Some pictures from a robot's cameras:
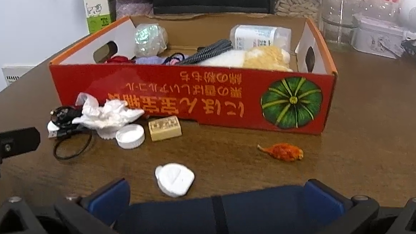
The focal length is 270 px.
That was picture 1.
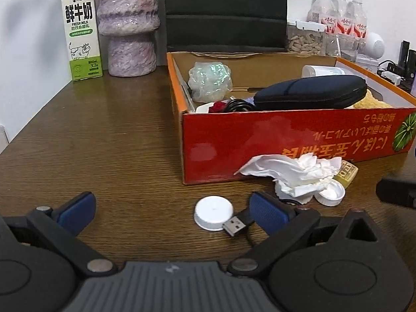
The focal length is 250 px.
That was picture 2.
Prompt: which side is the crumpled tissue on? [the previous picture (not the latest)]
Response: Left

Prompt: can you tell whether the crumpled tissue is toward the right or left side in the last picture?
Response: Right

